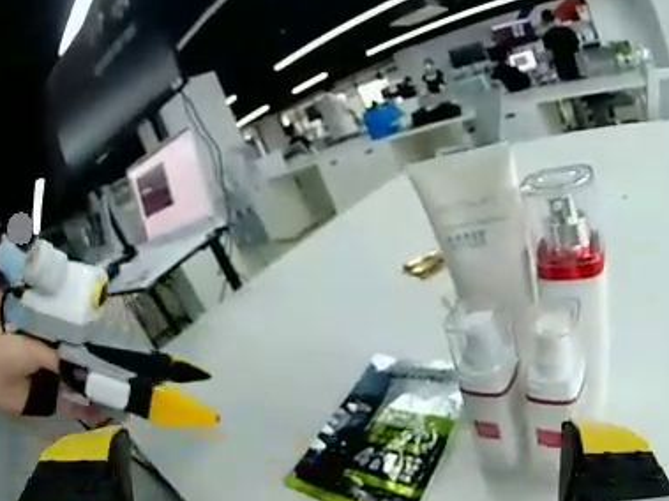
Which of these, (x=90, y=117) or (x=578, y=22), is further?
(x=578, y=22)

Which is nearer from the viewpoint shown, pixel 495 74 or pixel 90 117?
pixel 90 117

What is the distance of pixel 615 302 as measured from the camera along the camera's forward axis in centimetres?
27.5

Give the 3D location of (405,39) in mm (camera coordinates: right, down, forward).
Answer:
(1024, -3150, 4875)

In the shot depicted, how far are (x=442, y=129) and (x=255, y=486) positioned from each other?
2797 mm

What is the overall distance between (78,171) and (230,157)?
10.799ft

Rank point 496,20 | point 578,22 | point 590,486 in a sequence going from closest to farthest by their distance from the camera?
1. point 590,486
2. point 578,22
3. point 496,20

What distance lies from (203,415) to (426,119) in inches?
109.97

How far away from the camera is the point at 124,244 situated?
145.3 centimetres

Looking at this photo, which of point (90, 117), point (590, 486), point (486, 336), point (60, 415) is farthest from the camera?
point (90, 117)

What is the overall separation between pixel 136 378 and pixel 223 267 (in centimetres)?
79.0

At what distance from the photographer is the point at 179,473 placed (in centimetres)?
30.7

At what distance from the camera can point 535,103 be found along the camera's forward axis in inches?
79.97

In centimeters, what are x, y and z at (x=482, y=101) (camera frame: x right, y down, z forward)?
(94.4, -97.1, 214.6)

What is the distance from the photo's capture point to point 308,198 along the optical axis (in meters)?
4.073

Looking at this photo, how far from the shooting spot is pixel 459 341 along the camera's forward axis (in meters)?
0.167

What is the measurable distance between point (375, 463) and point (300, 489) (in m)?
0.063

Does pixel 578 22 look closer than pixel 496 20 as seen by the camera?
Yes

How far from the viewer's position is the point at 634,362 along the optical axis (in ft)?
0.684

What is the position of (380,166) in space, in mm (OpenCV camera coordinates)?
(356, -659, 2873)

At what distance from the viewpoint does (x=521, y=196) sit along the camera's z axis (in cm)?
17.4

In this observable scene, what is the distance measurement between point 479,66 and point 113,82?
4761 millimetres

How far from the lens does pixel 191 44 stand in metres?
3.621
